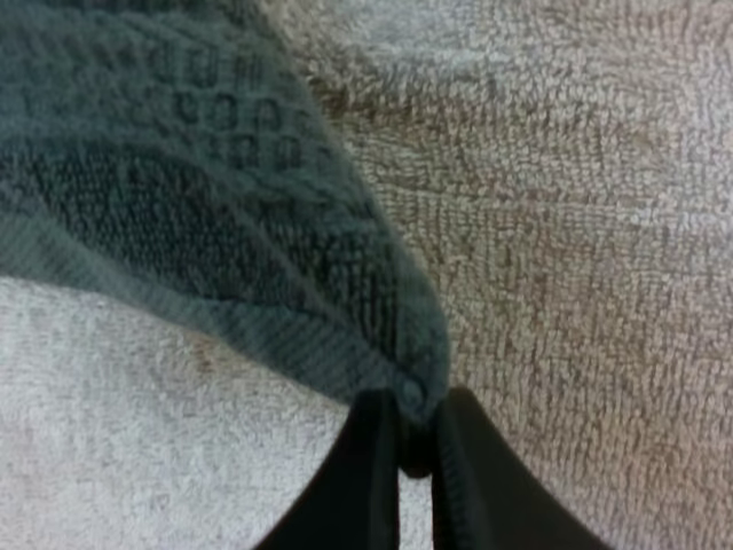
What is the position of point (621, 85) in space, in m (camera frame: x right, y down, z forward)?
(0.055, -0.045, 0.158)

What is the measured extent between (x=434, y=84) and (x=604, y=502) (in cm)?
11.4

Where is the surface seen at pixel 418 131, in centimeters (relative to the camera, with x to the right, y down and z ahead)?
(1.0, -3.6, 16.0)

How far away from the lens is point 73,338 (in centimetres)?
17.7

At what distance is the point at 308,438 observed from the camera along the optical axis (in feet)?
0.603

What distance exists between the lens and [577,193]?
0.164 meters

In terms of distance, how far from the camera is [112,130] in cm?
14.2

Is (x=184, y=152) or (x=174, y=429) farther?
(x=174, y=429)

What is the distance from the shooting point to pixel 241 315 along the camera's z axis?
0.483 ft

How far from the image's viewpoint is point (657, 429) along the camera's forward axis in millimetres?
178

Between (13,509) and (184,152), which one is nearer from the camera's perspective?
(184,152)

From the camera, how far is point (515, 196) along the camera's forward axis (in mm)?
164

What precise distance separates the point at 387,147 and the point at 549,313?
0.184 ft

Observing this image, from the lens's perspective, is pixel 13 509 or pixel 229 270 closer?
pixel 229 270

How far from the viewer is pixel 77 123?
0.142 m

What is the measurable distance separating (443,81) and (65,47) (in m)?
0.079

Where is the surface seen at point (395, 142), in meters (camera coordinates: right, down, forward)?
(0.005, -0.033, 0.161)

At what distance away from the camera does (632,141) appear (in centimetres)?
16.1

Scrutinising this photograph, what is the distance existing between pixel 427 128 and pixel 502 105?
17 millimetres

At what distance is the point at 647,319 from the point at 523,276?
0.032m

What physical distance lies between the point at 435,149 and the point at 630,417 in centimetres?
8.4
